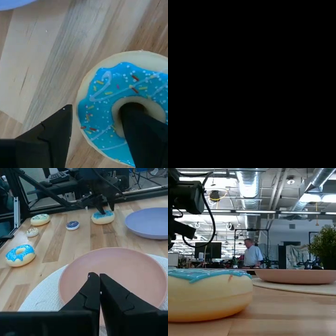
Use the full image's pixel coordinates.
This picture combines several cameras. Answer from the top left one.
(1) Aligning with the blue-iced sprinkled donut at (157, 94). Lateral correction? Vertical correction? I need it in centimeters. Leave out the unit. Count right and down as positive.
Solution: (3.3, -2.1)
